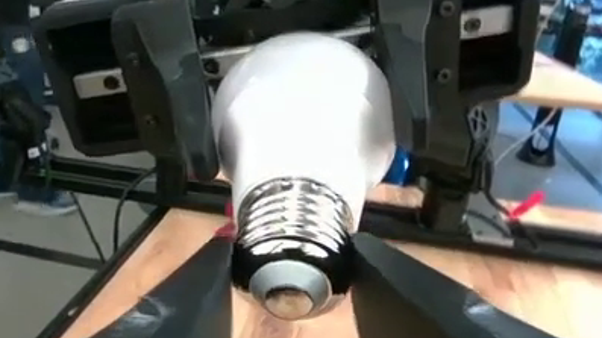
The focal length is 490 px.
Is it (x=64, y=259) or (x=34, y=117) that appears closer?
(x=34, y=117)

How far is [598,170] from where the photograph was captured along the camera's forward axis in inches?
123.76

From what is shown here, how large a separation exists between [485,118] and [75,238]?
1771 mm

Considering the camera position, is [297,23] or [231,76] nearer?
[231,76]

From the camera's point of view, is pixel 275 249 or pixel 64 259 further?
pixel 64 259

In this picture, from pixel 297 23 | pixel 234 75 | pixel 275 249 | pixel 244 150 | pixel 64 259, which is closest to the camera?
pixel 275 249

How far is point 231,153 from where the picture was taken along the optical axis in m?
0.131

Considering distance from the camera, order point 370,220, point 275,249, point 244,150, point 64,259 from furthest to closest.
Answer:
point 64,259 > point 370,220 > point 244,150 > point 275,249

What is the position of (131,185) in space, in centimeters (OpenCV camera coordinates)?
(-23.8, 2.3, 67.2)

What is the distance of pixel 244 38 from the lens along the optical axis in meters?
0.190

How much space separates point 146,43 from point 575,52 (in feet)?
11.011

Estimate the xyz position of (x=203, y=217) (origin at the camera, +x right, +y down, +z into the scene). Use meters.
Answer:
(-0.131, 0.064, 0.651)

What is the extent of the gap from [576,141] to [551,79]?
203.5cm

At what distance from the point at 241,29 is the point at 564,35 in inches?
130.50

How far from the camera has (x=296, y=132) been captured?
0.122 m

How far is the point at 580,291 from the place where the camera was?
58.1 centimetres

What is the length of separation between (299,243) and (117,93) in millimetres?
128

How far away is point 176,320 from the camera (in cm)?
6.6

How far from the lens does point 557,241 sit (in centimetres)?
66.2

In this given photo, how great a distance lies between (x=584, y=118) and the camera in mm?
4149

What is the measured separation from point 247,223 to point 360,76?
0.194 ft

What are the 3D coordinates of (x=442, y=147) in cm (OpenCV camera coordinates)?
(15.9, -2.5, 58.1)

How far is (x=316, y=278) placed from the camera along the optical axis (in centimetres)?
9.8
